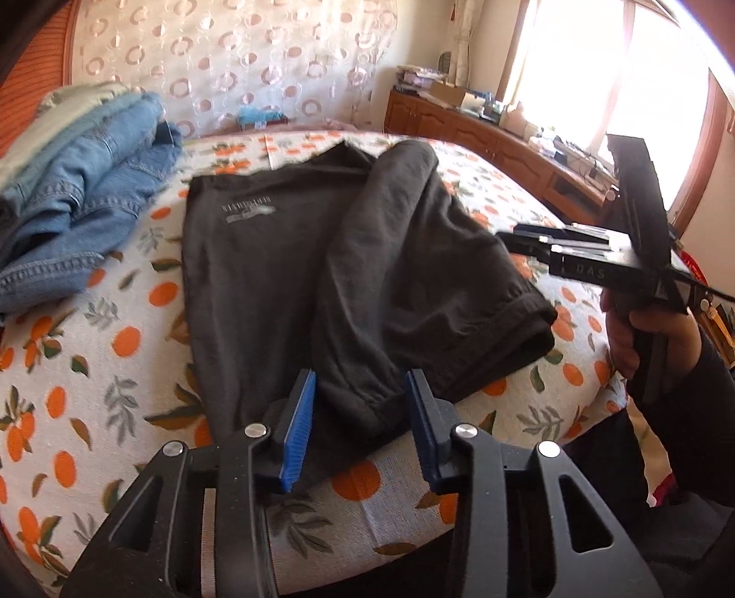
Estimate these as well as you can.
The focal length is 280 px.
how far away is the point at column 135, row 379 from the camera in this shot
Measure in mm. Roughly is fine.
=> 106 millimeters
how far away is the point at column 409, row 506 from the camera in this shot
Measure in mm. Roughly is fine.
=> 96 millimeters
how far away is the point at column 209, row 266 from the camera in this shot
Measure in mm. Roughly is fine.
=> 154 millimeters
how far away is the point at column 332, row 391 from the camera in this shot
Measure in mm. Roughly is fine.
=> 117 millimeters
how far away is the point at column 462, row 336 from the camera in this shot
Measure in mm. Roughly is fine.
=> 140 millimeters
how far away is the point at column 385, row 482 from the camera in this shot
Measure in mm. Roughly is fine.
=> 103 millimeters
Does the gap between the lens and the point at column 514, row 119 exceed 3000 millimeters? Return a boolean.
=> False
